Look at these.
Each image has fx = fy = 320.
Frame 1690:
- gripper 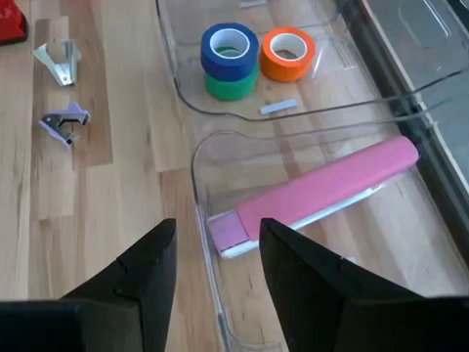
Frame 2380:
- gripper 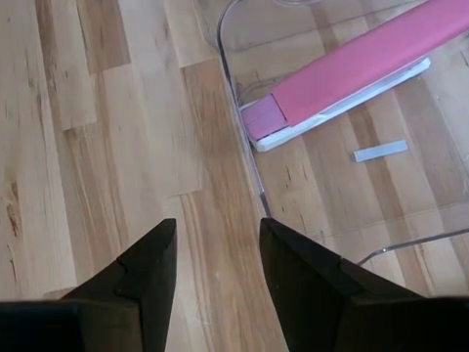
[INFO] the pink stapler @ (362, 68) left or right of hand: right
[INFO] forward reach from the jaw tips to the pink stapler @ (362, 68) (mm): 128
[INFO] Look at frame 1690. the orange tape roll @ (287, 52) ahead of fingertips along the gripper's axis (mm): 319
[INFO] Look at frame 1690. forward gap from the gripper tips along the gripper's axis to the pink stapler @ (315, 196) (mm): 132
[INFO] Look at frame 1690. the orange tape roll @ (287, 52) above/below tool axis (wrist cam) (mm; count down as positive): -62
